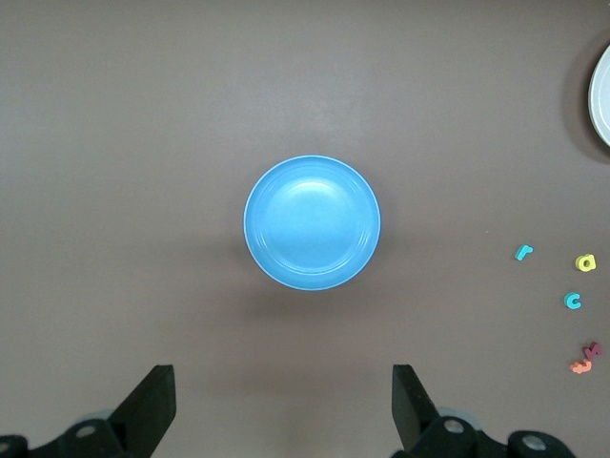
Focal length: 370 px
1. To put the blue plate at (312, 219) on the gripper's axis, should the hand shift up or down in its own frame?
up
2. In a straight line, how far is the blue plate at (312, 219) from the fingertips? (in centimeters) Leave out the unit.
39.8
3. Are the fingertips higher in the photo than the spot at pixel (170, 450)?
yes
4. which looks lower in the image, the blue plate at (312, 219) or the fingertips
the fingertips
